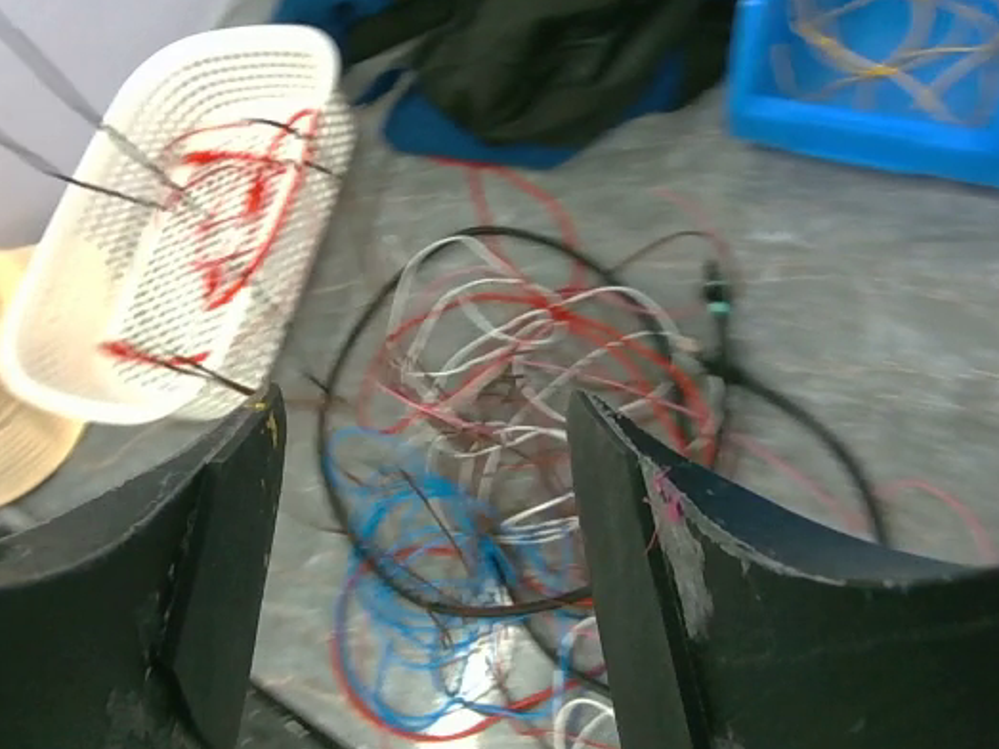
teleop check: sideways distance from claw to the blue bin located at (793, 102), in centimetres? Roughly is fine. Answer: Right: 23 cm
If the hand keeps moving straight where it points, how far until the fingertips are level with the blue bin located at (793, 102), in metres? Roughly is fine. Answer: 0.31 m
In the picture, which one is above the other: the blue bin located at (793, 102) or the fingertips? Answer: The blue bin located at (793, 102)
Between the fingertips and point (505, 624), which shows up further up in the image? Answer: The fingertips
